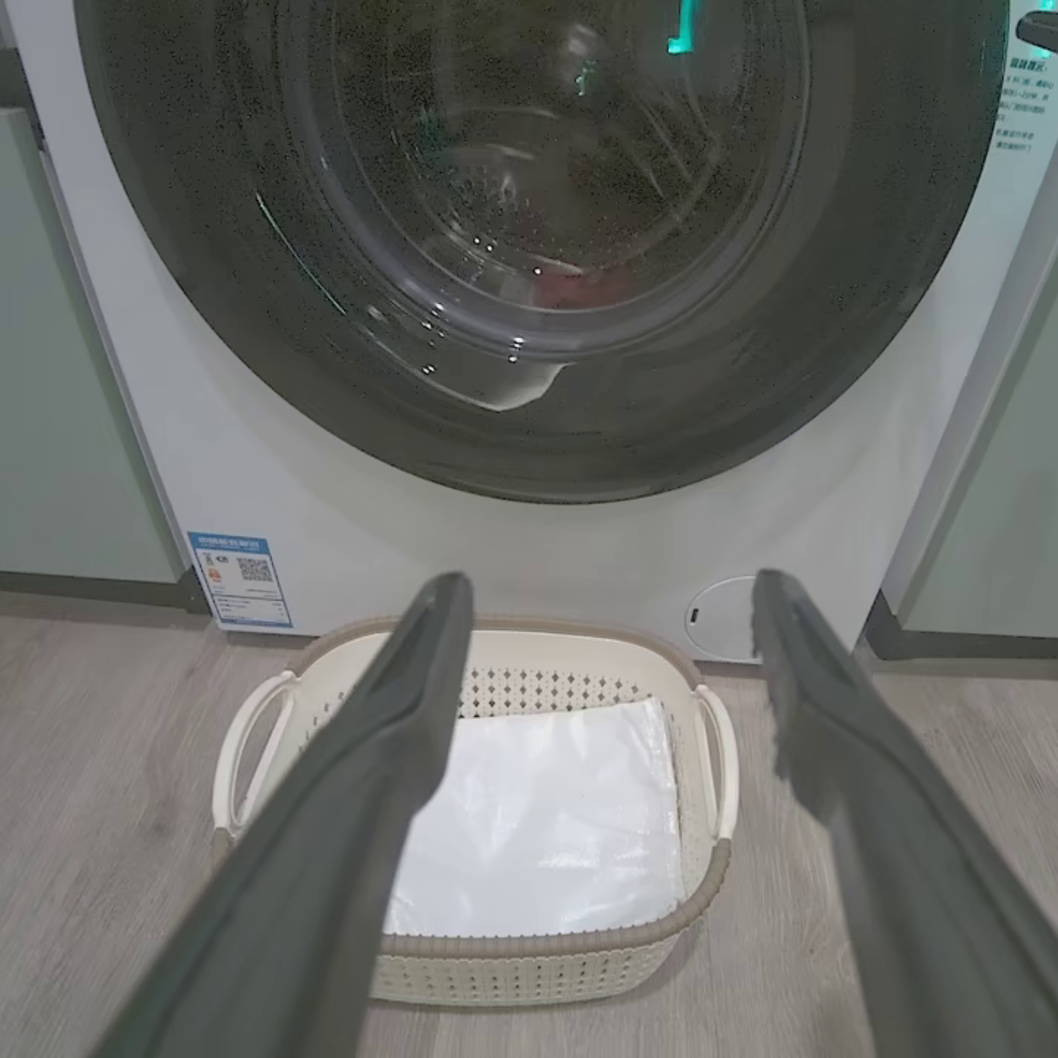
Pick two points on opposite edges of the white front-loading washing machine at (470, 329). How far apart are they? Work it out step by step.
Physical size ~ 61.1 cm
Opposite edges: (105, 329), (982, 329)
Size in the image = 982 - 105 = 877 px
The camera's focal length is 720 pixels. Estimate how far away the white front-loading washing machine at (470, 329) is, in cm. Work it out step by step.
Distance from the camera = focal length * physical size / size in the image = 720 * 61.1 / 877 = 50.2 cm
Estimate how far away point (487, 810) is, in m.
0.54
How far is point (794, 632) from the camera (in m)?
0.09
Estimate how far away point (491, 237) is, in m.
0.49
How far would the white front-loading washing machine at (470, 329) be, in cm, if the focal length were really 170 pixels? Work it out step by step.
Distance from the camera = focal length * physical size / size in the image = 170 * 61.1 / 877 = 11.8 cm
